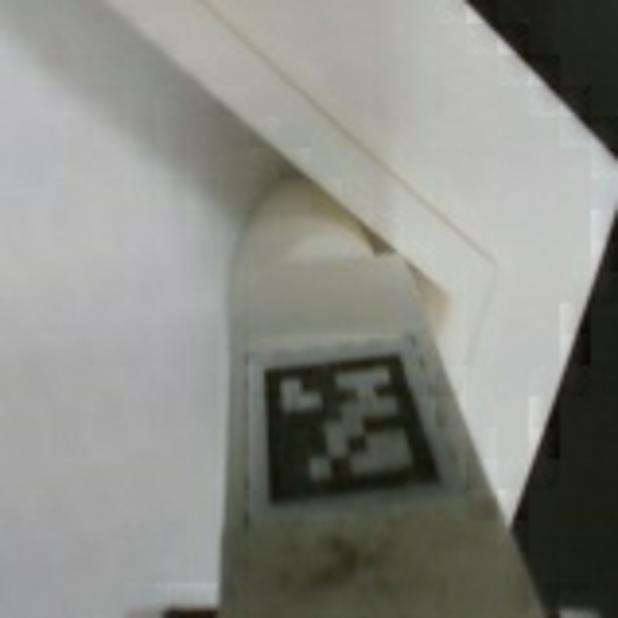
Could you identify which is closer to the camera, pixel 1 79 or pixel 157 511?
pixel 1 79

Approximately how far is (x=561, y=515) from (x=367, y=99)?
97mm

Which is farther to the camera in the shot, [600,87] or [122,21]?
[600,87]

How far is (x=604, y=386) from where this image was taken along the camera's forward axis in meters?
0.159

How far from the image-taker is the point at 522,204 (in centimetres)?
11.6

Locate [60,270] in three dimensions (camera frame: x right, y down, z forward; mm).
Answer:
(-51, -4, 128)

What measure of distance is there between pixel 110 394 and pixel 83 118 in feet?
0.111

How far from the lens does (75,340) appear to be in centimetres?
13.1

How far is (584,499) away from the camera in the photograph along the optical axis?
16.5cm

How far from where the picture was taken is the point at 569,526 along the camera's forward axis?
16.6cm

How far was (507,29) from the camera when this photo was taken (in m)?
0.137

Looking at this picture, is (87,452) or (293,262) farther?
(87,452)

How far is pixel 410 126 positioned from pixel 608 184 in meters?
0.042

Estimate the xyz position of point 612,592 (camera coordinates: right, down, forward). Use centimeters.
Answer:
(8.6, 4.5, 17.3)

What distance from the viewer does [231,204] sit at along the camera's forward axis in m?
0.131

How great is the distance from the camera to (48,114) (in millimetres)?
122

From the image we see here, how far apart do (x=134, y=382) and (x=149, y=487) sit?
0.015m

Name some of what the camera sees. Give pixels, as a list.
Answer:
- leg [351,445]
